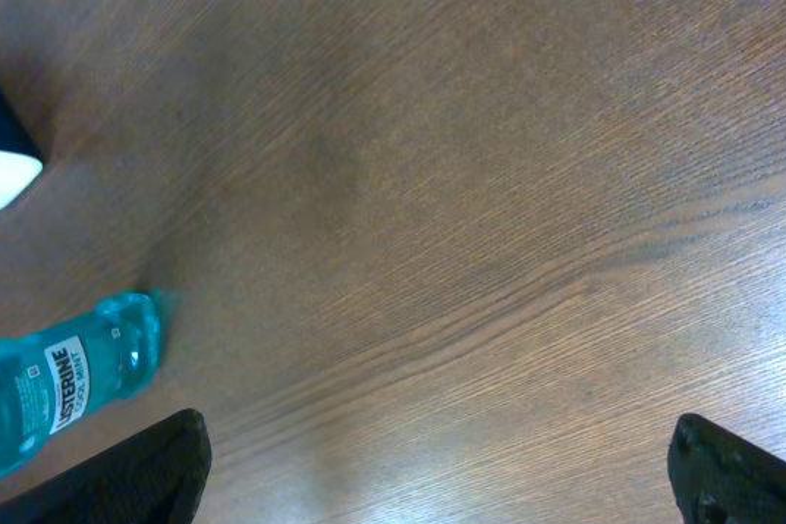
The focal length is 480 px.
Query: Give me the fingertip distance to the white barcode scanner located at column 6, row 154. Measure in centimeters. Return JSON.
Result: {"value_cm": 41.4}
Query: In a straight line, how far is the mouthwash bottle located at column 49, row 376 from the fingertips, in centimeters? Return JSON.
Result: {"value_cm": 29.0}
